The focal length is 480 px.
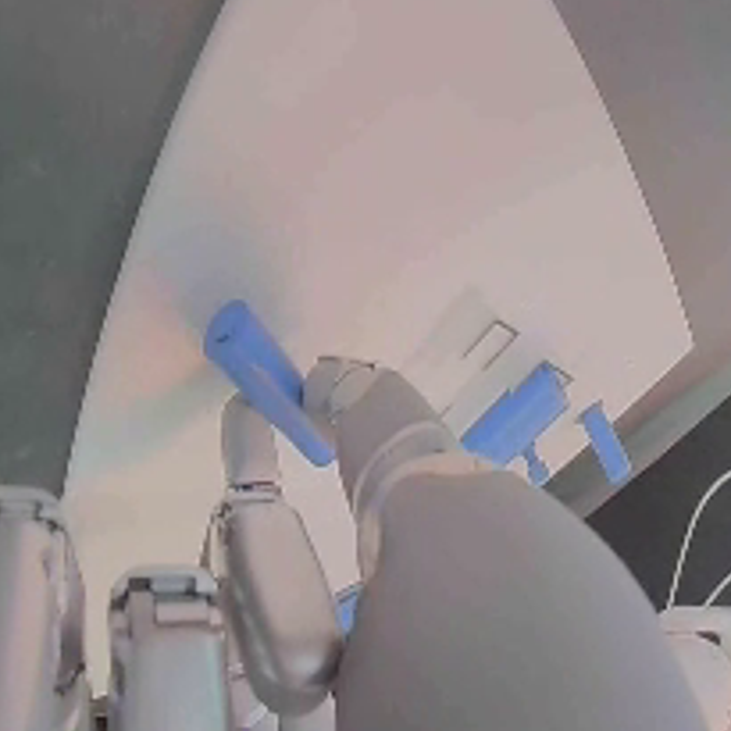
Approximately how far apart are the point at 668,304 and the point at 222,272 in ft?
0.837

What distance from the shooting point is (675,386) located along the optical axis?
0.401m

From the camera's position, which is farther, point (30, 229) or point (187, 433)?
point (187, 433)

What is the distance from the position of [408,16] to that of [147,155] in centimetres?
5.8

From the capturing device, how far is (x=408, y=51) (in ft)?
0.332

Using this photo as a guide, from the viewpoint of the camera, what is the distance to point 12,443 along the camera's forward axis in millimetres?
118

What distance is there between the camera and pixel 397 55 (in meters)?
0.101

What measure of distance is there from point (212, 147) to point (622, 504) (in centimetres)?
77.9

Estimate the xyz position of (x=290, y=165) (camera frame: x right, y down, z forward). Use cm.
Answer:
(-1.7, -3.7, 10.8)

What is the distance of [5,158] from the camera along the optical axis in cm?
7.7

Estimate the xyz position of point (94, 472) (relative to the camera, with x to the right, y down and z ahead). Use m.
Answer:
(-0.086, 0.024, 0.137)

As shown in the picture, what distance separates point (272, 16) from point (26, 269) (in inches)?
2.61

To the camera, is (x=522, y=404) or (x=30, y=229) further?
(x=522, y=404)

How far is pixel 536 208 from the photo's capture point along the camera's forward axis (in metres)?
0.154

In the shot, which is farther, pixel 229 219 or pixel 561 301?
pixel 561 301

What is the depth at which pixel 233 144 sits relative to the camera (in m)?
0.098

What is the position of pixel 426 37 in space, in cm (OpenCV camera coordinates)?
(1.3, -5.9, 10.1)

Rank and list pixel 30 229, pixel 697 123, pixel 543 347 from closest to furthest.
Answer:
1. pixel 30 229
2. pixel 697 123
3. pixel 543 347

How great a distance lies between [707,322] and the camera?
1.044 ft

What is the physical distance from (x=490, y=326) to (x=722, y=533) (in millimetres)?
666

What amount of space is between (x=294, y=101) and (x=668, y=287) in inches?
9.07

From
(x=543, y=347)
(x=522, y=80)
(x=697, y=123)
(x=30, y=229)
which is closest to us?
(x=30, y=229)

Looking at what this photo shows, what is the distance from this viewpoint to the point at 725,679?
0.269m
